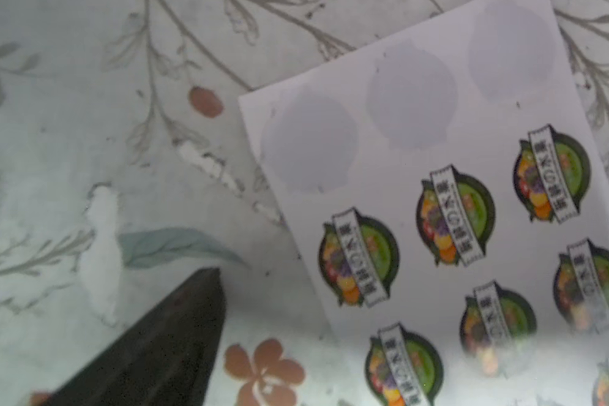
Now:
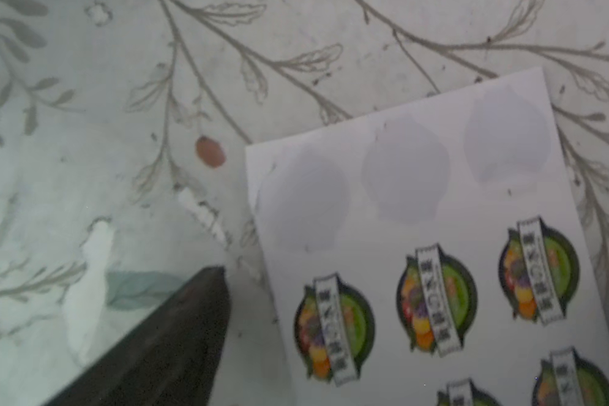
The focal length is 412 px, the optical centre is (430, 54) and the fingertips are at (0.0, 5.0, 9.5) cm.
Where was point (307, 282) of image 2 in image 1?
[325, 220]
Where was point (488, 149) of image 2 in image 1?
[494, 65]
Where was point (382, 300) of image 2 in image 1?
[403, 224]
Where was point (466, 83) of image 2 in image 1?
out of view
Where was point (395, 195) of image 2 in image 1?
[403, 124]
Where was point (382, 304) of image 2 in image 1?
[402, 229]
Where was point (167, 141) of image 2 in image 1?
[156, 96]
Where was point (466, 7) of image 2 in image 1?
out of view
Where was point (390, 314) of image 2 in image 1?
[411, 236]
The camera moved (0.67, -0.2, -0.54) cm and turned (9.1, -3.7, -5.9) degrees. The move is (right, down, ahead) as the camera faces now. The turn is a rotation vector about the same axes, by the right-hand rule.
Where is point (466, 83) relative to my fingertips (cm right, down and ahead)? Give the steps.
Match in image 1: out of view, so can't triangulate
Depth ≈ 9.5 cm
Right of the camera = (x - centre x) * depth / focal length = (466 - 430) * 9.5 / 412 = 0.8 cm
Down from the camera = (y - centre y) * depth / focal length = (83 - 54) * 9.5 / 412 = 0.7 cm
From the fingertips = (right, down, depth) - fingertips = (0.8, 0.7, 9.5) - (0.0, 5.0, 9.5) = (0.8, -4.3, 0.0) cm
If I closed now, would that point be between the fingertips? no
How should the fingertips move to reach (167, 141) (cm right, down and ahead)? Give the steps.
Match in image 1: (156, 96)
Lens distortion: small
Corrected for the turn = (156, 96) rotated by (-9.1, 3.7, 5.9) degrees = (181, 134)
Parallax in x = 181 - 167 = 14 px
Pixels from centre = 181 - 430 = -249 px
Depth = (focal length * move right - pixels from centre * move ahead) / parallax = (412 * 0.67 - (-249) * (-0.54)) / 14 = (276.04 - 134.46) / 14 = 141.58 / 14 = 10.1 cm
Right of the camera = (x - centre x) * depth / focal length = (167 - 430) * 10.1 / 412 = -6.4 cm
Down from the camera = (y - centre y) * depth / focal length = (141 - 54) * 10.1 / 412 = 2.1 cm
From the fingertips = (right, down, depth) - fingertips = (-6.4, 2.1, 10.1) - (0.0, 5.0, 9.5) = (-6.4, -2.9, 0.6) cm
If I closed now, would that point be between the fingertips? no
